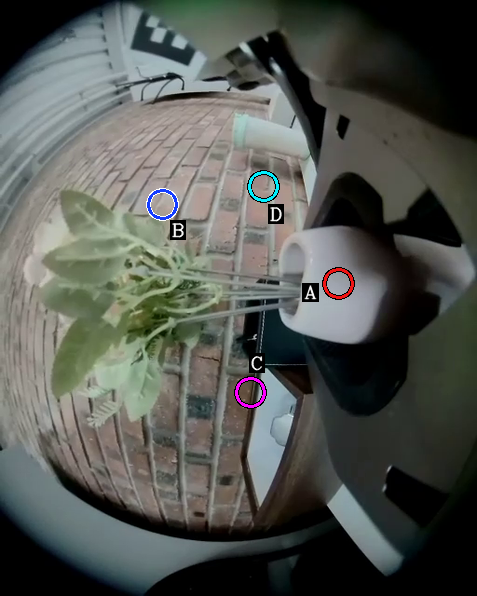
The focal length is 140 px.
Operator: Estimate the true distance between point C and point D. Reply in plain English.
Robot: Estimated: 0.412 m.
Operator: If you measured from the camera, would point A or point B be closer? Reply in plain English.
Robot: Point A is closest.
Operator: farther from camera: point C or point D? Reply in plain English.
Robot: The more distant is point D.
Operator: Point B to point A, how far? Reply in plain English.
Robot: Best guess: 0.326 m.
